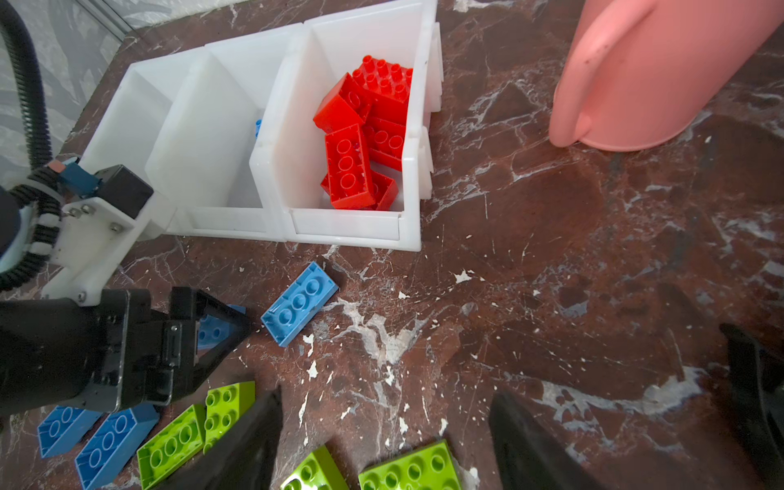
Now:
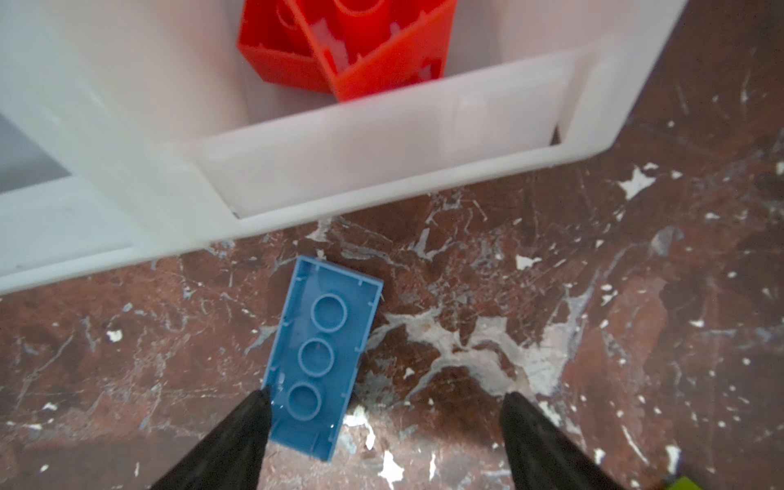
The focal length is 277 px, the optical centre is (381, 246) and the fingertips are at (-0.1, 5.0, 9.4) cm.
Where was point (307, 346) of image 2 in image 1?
[297, 296]
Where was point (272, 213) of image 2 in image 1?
[306, 235]
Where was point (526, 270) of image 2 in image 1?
[401, 299]
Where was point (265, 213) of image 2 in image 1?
[306, 234]
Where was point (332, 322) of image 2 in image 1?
[312, 291]
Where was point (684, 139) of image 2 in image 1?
[490, 264]
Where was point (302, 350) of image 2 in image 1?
[295, 297]
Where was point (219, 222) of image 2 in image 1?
[291, 233]
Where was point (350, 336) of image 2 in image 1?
[316, 299]
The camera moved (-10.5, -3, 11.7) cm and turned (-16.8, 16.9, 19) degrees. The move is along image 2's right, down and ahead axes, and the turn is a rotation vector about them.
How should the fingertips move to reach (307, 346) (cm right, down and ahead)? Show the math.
In image 1: (297, 296)
Lens distortion: small
With the camera's turn undone = (297, 296) rotated by (16.8, -16.9, -19) degrees = (211, 258)
Shift in x = 211 - 307 = -96 px
Pixels from centre = 211 - 381 = -170 px
Depth = (focal length × move right - pixels from centre × move ahead) / shift = (277 × (-10.5) - (-170) × 11.7) / (-96) = (-2908.5 - (-1989)) / (-96) = -919.5 / (-96) = 9.6 cm
Right of the camera ≈ -2.6 cm
Down from the camera ≈ 3.2 cm
From the fingertips = (right, down, depth) - fingertips = (-2.6, 3.2, 9.6) - (-0.1, 5.0, 9.4) = (-2.5, -1.8, 0.2) cm
Between the fingers? maybe
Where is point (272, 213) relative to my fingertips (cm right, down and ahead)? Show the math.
In image 1: (306, 235)
Lens distortion: small
With the camera's turn undone = (306, 235) rotated by (16.8, -16.9, -19) degrees = (188, 190)
Shift in x = 188 - 272 = -84 px
Pixels from centre = 188 - 381 = -193 px
Depth = (focal length × move right - pixels from centre × move ahead) / shift = (277 × (-10.5) - (-193) × 11.7) / (-84) = (-2908.5 - (-2258.1)) / (-84) = -650.4 / (-84) = 7.7 cm
Right of the camera = (x - centre x) × depth / focal length = (272 - 381) × 7.7 / 277 = -3.0 cm
Down from the camera = (y - centre y) × depth / focal length = (213 - 246) × 7.7 / 277 = -0.9 cm
From the fingertips = (right, down, depth) - fingertips = (-3.0, -0.9, 7.7) - (-0.1, 5.0, 9.4) = (-2.9, -5.9, -1.7) cm
Between the fingers? no
